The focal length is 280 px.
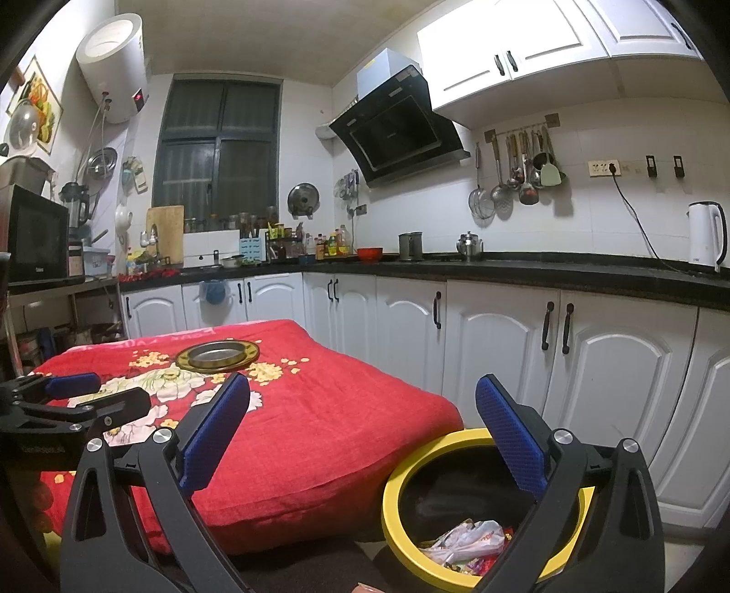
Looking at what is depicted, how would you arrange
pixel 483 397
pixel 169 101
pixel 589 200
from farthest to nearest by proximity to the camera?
pixel 169 101, pixel 589 200, pixel 483 397

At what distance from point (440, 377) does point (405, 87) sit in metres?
1.405

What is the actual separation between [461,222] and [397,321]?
71.1 centimetres

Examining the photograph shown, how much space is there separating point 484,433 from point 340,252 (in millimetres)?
1922

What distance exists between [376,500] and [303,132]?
9.264ft

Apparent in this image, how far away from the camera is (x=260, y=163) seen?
7.274ft

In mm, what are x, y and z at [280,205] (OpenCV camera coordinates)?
(-731, -828, 2299)

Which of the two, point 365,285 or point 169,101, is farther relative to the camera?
point 169,101

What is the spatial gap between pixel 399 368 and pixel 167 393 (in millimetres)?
927

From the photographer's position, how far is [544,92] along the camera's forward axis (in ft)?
2.399

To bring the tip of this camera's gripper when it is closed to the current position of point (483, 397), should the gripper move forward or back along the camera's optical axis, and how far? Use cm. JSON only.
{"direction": "back", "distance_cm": 2.4}

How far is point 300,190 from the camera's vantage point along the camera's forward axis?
2.315 metres

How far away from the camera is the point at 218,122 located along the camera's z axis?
197.4cm

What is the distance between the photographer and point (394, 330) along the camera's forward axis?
1146 mm

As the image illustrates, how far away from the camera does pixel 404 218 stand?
5.854ft

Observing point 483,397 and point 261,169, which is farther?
point 261,169

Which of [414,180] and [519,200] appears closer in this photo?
[519,200]

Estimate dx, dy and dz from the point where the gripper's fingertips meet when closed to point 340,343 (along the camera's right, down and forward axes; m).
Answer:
(-0.130, 0.214, 1.445)

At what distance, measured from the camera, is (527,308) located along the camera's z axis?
2.137ft

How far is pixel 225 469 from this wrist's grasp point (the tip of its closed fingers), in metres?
0.231

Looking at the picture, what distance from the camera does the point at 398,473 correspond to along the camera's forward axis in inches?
11.81

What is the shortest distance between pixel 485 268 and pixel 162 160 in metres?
2.606

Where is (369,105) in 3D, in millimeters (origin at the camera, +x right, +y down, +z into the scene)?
(38, -1162, 1388)

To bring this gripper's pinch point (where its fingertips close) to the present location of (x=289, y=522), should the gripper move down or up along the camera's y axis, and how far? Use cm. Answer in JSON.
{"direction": "down", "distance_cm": 18.7}

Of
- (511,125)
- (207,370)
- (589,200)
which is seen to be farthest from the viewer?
(511,125)

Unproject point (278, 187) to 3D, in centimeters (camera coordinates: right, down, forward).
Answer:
(-75.3, -99.3, 227.1)

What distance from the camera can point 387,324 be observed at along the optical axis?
1189mm
